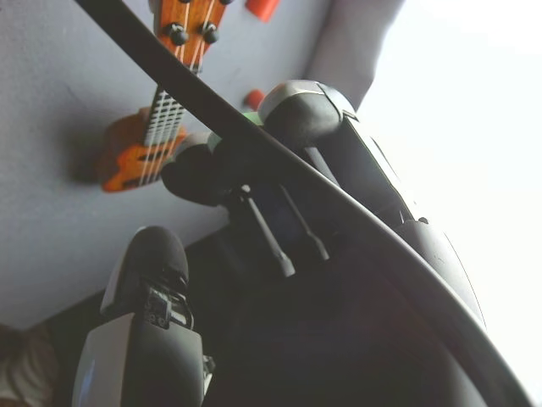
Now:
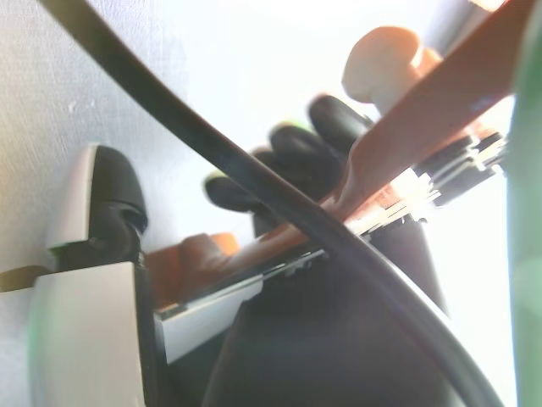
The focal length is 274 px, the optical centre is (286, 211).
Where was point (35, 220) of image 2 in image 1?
[55, 99]
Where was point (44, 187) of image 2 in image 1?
[57, 77]
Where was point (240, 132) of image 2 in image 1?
hidden
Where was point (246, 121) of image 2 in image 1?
hidden
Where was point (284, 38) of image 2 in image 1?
out of view
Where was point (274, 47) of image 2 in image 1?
out of view
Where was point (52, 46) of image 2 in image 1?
out of view
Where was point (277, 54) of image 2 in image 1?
out of view
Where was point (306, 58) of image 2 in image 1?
out of view
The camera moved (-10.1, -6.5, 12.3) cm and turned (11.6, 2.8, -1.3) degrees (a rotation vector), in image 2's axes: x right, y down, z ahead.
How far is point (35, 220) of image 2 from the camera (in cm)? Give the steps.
Same point in image 1: (55, 99)
Lens distortion: small
Without the rotation = (55, 99) rotated by (-11.6, -2.8, 1.3) degrees = (49, 151)
Disparity in y = 151 - 220 = -69 px
Pixels from centre = 151 - 211 = -60 px
Depth = (focal length * move down - pixels from centre * move ahead) / disparity = (274 * (-6.5) - (-60) * 12.3) / (-69) = (-1781 - (-738)) / (-69) = -1043 / (-69) = 15.1 cm
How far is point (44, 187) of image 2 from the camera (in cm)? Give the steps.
Same point in image 1: (57, 77)
Lens distortion: small
Without the rotation = (57, 77) rotated by (-11.6, -2.8, 1.3) degrees = (55, 131)
Disparity in y = 131 - 187 = -56 px
Pixels from centre = 131 - 211 = -80 px
Depth = (focal length * move down - pixels from centre * move ahead) / disparity = (274 * (-6.5) - (-80) * 12.3) / (-56) = (-1781 - (-984)) / (-56) = -797 / (-56) = 14.2 cm
